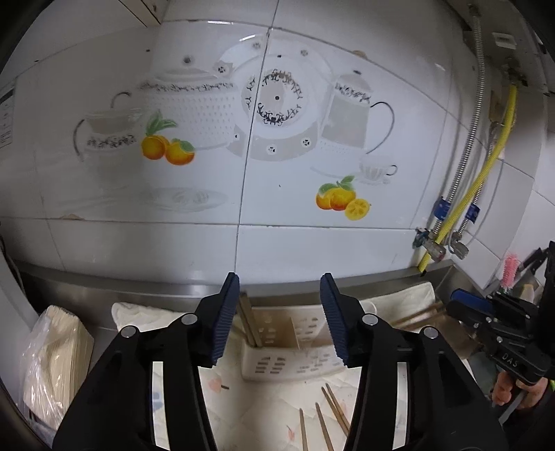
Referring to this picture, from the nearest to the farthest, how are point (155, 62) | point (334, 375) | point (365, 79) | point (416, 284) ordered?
point (155, 62)
point (365, 79)
point (334, 375)
point (416, 284)

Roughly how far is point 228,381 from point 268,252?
22.7 cm

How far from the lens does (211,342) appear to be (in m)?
0.073

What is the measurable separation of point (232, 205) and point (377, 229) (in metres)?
0.253

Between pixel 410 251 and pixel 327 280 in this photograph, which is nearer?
pixel 327 280

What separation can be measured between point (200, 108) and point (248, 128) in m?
0.058

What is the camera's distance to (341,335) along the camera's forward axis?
8.0cm

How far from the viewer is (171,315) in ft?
0.880

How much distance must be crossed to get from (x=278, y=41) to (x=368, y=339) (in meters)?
0.269

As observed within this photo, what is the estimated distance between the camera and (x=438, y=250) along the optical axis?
341mm

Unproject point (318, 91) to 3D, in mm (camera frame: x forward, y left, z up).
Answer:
(213, -46, 155)

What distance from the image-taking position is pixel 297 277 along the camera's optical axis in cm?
35.6

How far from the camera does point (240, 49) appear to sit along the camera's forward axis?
16.8cm

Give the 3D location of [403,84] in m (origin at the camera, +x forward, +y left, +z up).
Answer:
(0.224, -0.183, 0.205)

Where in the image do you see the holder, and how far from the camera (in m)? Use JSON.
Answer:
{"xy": [295, 361], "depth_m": 0.235}

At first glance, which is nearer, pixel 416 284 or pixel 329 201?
pixel 329 201

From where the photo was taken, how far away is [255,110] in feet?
0.690

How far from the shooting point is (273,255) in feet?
1.051
